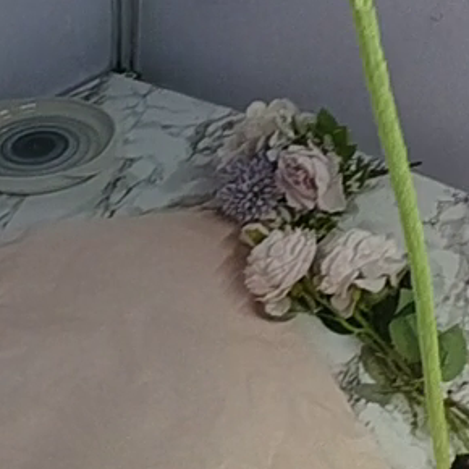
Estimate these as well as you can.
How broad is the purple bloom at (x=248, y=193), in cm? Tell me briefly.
Maybe 5 centimetres.
